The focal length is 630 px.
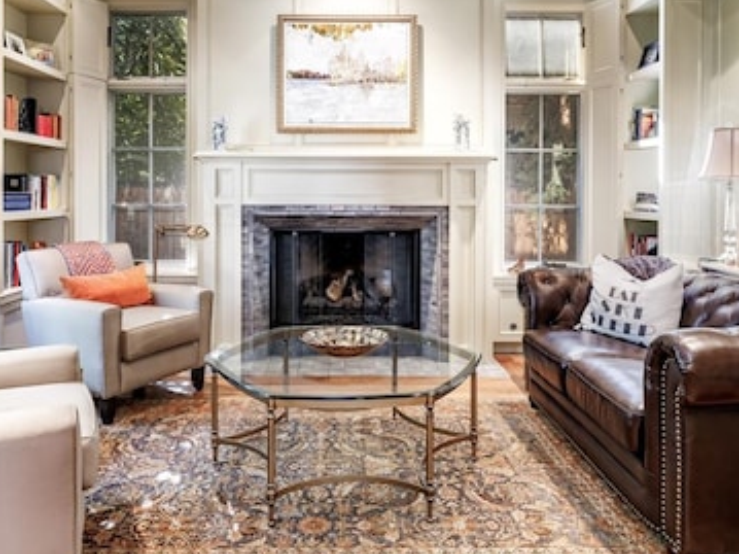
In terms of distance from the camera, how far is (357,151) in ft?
14.3

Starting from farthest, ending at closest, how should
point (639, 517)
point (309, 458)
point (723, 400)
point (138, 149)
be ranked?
point (138, 149) > point (309, 458) > point (639, 517) > point (723, 400)

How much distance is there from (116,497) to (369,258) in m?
2.67

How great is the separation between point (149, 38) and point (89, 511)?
3744mm

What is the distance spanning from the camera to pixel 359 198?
4.38 metres

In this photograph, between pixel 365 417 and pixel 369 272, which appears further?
pixel 369 272

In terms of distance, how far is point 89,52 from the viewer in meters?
4.49

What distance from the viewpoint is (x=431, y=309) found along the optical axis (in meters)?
4.54

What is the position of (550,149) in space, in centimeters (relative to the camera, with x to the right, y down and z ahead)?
(142, -101, 492)

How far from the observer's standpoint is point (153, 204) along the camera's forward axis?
4.87m

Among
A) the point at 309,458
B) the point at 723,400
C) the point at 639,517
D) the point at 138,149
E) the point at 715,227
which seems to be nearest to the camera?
the point at 723,400

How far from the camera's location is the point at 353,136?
4.50 metres

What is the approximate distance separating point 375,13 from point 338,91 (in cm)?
63

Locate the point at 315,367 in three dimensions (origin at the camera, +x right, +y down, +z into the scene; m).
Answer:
(-0.24, 0.39, 2.76)

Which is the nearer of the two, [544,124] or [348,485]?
[348,485]

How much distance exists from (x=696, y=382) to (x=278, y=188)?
10.2 feet

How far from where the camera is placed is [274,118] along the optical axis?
448 centimetres

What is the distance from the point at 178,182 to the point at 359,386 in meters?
3.04

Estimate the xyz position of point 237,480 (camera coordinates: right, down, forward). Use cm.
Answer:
(-54, 83, 263)

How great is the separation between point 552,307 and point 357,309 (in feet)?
5.75

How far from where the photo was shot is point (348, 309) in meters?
4.76

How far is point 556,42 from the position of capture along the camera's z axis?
488 cm

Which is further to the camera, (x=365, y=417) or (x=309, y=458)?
(x=365, y=417)
